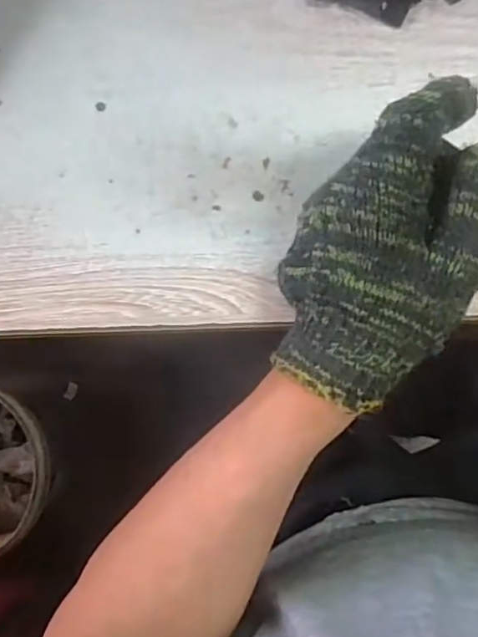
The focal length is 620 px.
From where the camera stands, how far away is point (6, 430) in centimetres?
100.8

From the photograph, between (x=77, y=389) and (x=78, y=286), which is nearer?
(x=78, y=286)

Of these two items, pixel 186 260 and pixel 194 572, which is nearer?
pixel 194 572

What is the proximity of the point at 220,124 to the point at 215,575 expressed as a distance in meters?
0.261

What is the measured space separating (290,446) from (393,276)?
3.83 inches

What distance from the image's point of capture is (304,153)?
378 millimetres

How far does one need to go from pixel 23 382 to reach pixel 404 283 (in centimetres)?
87.8

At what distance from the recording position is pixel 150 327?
0.366 m

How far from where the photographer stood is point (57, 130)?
1.247 ft

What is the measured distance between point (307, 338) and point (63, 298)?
147 millimetres

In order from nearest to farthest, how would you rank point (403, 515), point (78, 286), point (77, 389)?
point (78, 286), point (403, 515), point (77, 389)

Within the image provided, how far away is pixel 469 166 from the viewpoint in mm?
293

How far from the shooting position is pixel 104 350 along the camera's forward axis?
1.141 m

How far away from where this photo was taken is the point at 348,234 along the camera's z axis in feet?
0.953

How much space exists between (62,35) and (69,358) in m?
0.781

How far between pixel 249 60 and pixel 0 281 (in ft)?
0.668

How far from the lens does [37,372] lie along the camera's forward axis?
1.057 metres

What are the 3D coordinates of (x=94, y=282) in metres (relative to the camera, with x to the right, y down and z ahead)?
(-0.087, -0.022, 0.367)

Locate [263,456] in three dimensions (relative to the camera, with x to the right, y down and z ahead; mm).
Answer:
(12, 70, 319)

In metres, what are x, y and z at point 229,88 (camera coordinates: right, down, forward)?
(-0.006, -0.141, 0.382)

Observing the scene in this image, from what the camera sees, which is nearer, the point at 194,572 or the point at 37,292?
the point at 194,572

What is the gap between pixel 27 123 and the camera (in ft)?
1.252

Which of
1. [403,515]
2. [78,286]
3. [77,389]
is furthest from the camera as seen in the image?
[77,389]
